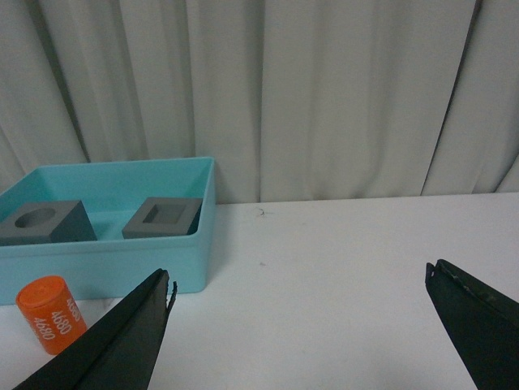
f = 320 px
Input: If I want a cropped picture showing the cylinder seen at (45,302) without the square-recess cube seen at (163,217), should I cut from the left or right side?
Output: Right
Input: Which arrow key, left or right, moves a cursor on this image from the square-recess cube seen at (163,217) toward the cylinder seen at (45,302)?
Output: Left
